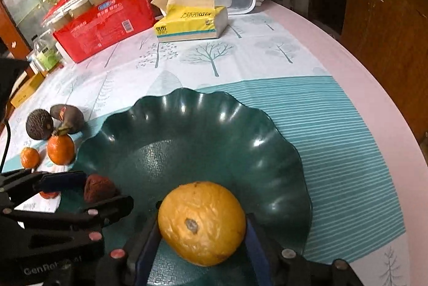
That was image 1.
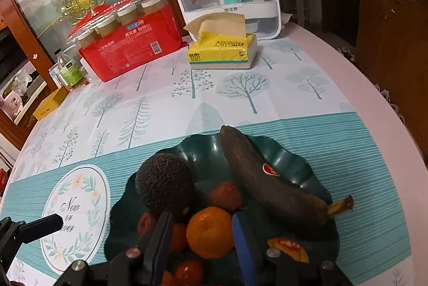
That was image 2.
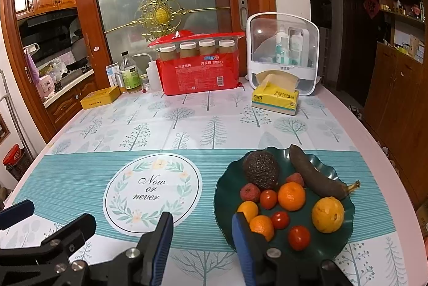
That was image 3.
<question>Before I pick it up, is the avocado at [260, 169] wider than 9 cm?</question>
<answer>No</answer>
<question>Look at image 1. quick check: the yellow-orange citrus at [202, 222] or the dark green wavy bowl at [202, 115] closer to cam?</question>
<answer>The yellow-orange citrus</answer>
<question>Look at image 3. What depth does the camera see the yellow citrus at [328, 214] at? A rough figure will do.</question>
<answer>21 cm</answer>
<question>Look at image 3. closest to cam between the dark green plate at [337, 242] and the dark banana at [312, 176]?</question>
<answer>The dark green plate</answer>
